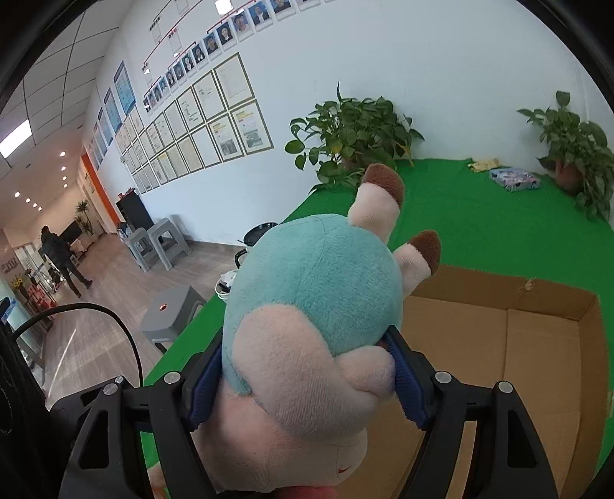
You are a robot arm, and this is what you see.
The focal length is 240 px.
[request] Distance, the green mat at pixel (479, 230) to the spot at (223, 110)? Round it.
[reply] 183 centimeters
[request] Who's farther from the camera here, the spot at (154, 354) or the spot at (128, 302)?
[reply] The spot at (128, 302)
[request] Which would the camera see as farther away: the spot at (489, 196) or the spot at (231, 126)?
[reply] The spot at (231, 126)
